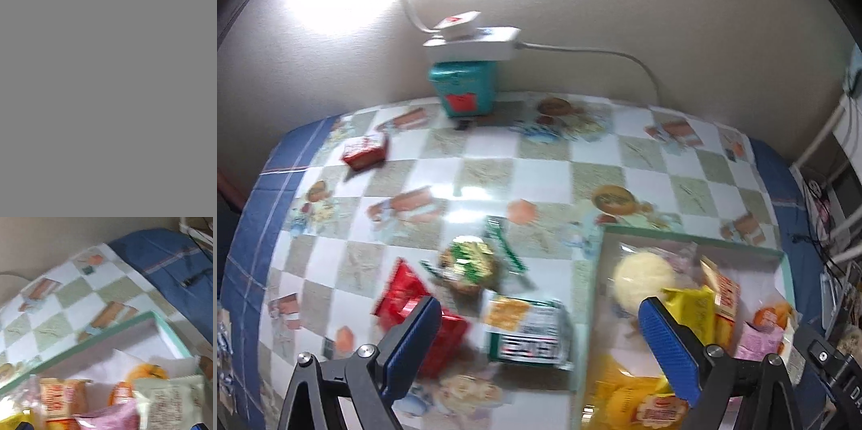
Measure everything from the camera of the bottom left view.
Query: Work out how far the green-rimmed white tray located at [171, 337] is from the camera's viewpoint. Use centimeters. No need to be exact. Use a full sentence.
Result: The z-distance from the camera to the green-rimmed white tray located at [171, 337] is 22cm.
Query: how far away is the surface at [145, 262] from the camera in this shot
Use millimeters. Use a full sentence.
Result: From the lens, the surface at [145, 262] is about 359mm away.
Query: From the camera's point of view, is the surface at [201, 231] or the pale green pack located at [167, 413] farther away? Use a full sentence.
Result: Of the pale green pack located at [167, 413] and the surface at [201, 231], the camera is farther from the surface at [201, 231].
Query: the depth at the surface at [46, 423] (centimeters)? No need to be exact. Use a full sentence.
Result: The surface at [46, 423] lies at roughly 17cm from the camera.
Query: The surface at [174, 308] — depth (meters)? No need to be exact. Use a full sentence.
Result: From the lens, the surface at [174, 308] is about 0.27m away.
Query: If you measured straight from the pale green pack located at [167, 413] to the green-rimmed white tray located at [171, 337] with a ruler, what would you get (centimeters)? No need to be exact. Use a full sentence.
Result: The 3D distance between the pale green pack located at [167, 413] and the green-rimmed white tray located at [171, 337] comes to 11cm.
